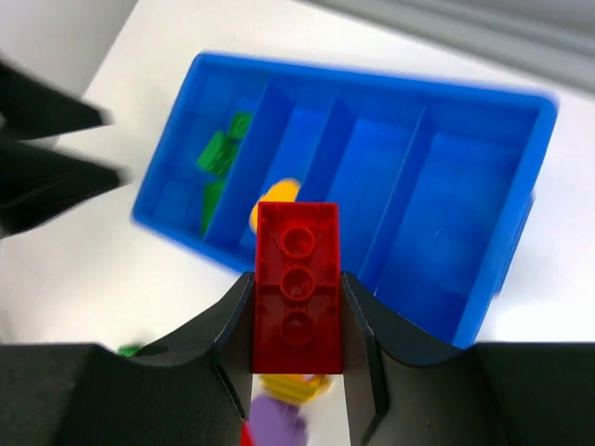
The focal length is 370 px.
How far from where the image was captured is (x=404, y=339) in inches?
3.12

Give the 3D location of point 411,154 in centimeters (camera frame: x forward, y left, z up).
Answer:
(30.7, -9.0, 6.1)

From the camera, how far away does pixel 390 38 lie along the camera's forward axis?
0.39m

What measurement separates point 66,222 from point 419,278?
549 mm

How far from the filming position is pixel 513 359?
1.30 inches

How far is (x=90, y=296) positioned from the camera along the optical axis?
1.705 feet

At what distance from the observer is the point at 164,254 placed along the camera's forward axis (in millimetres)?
473

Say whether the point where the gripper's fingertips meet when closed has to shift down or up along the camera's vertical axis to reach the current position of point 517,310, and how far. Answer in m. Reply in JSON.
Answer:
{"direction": "down", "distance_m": 0.046}

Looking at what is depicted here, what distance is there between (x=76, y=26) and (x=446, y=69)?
65.7 centimetres

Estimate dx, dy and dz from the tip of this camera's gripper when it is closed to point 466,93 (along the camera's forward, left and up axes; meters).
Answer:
(0.115, -0.120, 0.119)

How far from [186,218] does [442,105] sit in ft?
1.01

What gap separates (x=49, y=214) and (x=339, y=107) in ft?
0.84

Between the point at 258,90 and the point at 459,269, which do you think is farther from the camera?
the point at 258,90

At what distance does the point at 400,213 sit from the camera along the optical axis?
0.33 metres

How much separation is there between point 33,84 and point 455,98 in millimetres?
323

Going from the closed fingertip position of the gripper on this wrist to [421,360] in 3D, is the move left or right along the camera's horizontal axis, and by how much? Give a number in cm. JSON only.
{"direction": "right", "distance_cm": 2.2}

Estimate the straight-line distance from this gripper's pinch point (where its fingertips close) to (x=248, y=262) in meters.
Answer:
0.18

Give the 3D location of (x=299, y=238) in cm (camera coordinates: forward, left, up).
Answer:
(13.9, 0.2, -0.4)

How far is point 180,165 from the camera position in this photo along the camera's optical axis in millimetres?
417

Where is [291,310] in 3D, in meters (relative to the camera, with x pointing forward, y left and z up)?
(0.124, 0.004, -0.028)

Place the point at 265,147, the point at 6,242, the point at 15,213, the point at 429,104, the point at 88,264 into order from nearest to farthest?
1. the point at 15,213
2. the point at 429,104
3. the point at 265,147
4. the point at 88,264
5. the point at 6,242

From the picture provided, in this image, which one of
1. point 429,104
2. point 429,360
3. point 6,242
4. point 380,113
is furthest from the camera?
point 6,242

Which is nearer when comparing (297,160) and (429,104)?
(429,104)

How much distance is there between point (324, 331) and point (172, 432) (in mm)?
76

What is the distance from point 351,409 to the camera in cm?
10.5

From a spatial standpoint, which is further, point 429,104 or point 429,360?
point 429,104

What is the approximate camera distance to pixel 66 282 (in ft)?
1.80
